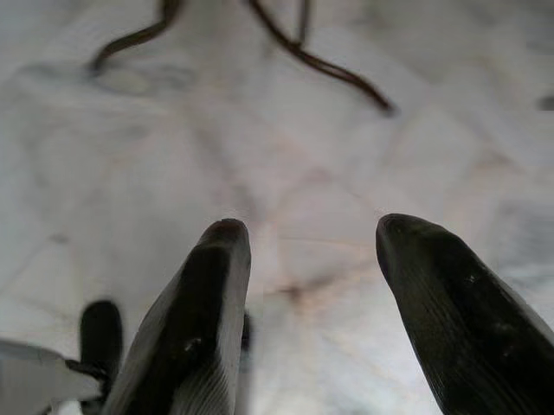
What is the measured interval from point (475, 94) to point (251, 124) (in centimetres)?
52.0

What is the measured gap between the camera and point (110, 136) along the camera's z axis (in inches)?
31.11

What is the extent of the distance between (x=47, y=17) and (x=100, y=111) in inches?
11.55

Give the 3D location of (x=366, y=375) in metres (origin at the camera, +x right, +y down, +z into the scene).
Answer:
(0.155, 0.295, 0.606)

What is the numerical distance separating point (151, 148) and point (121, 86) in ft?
0.573

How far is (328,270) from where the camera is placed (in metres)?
0.651

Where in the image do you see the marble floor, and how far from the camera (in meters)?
[130, 130], 0.790 meters

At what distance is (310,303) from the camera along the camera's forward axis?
63.9cm

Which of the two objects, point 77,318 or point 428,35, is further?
point 428,35

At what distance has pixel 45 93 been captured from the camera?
81.7 centimetres

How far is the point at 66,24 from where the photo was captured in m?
0.845

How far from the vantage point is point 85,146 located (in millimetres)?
790

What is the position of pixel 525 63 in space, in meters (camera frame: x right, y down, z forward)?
(0.578, -0.333, 0.807)

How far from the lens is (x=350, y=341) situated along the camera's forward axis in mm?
620

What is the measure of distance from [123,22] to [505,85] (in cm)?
91.6

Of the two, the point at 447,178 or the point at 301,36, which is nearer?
the point at 301,36

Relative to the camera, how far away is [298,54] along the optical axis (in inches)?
25.26
